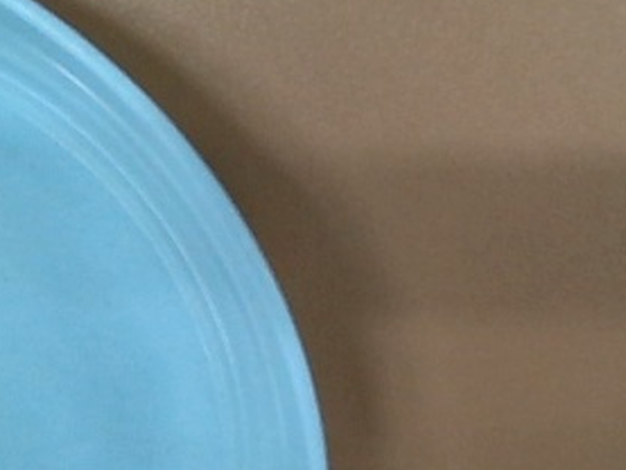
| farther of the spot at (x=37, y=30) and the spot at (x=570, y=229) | the spot at (x=570, y=229) |
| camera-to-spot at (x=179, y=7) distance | 154 mm |
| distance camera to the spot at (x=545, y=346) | 160 mm |
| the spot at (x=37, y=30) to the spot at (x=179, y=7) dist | 28 mm |
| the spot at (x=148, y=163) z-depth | 149 mm |
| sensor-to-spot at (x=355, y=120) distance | 155 mm |
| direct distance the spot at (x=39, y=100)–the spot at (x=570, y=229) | 95 mm |
